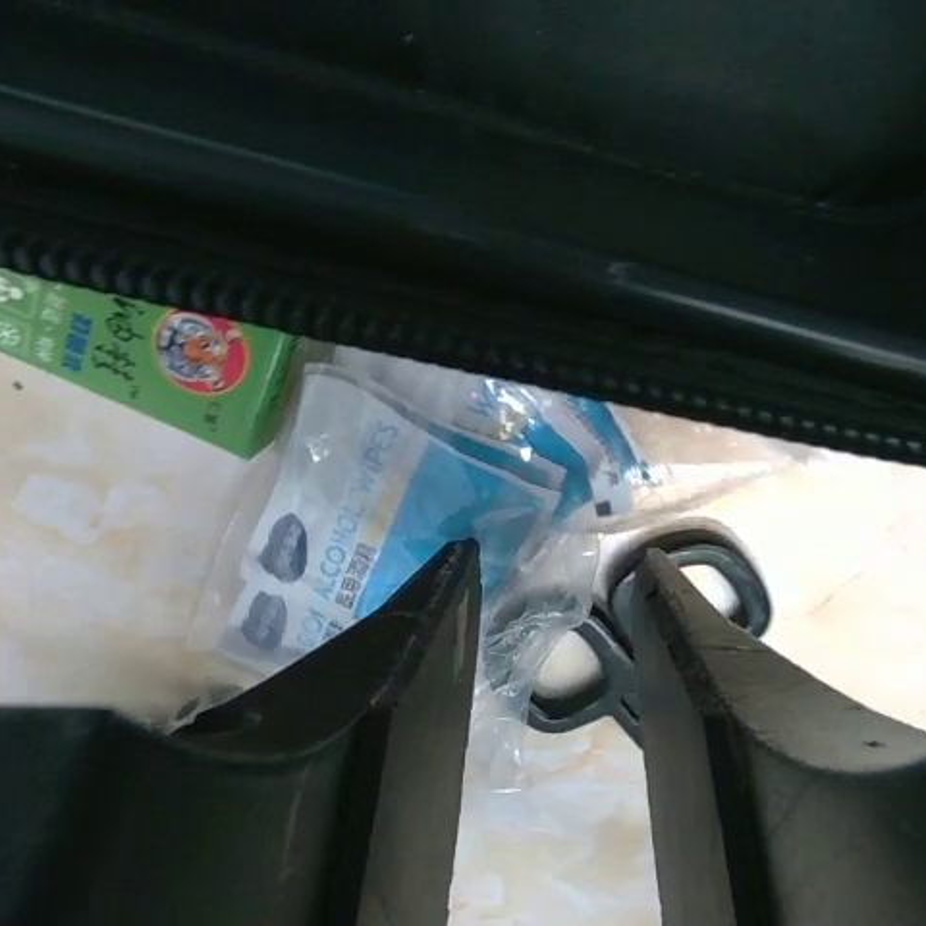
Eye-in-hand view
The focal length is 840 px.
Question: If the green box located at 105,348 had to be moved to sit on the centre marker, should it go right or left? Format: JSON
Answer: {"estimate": "right"}

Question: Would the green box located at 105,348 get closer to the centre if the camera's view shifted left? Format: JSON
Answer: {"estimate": "yes"}

